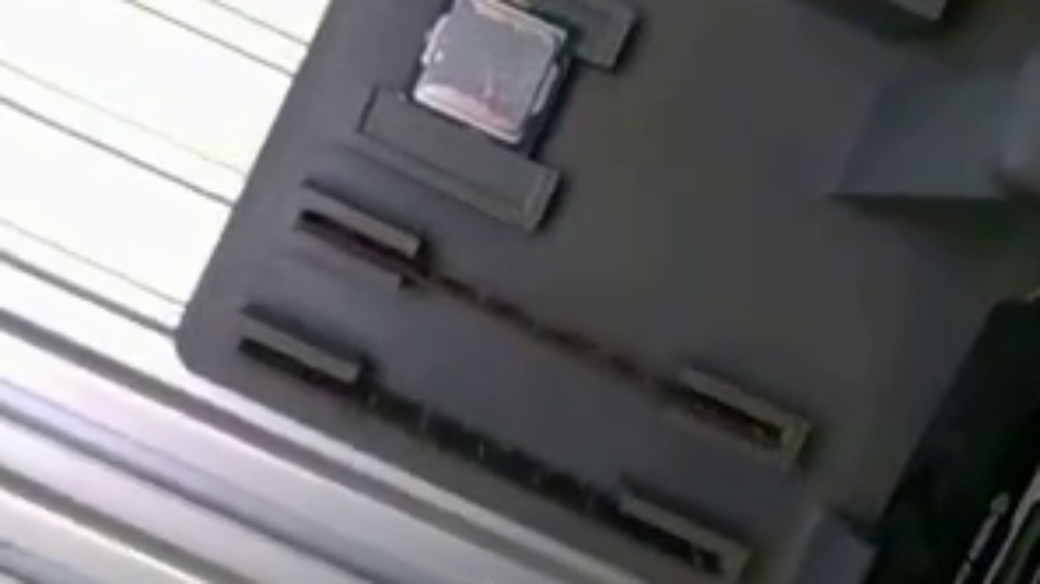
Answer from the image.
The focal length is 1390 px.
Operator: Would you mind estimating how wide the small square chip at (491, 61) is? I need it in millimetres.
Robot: 36 mm
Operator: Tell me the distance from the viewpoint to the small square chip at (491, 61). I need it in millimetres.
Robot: 356 mm
